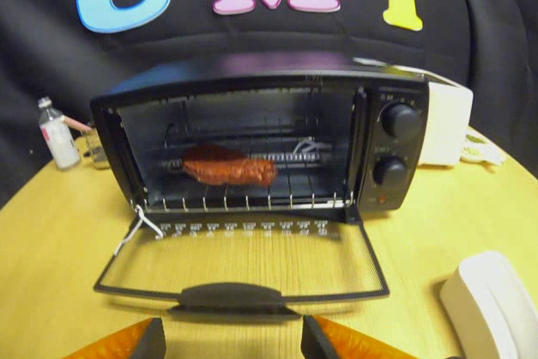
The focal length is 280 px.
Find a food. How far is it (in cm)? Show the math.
Pixel: (229, 167)
Endpoints: (182, 165), (274, 166)
Span in pixels = sqrt((274 - 182)**2 + (166 - 165)**2) = 92 px
True span ~ 10.2 cm
Distance from the camera = focal length * true span / span in pixels = 280 * 10.2 / 92 = 31.0 cm
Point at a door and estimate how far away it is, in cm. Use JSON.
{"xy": [242, 258], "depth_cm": 28.1}
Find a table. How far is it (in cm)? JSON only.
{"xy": [32, 292], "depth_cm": 27.3}
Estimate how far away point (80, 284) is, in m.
0.277
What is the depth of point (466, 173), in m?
0.338
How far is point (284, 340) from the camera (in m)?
0.204
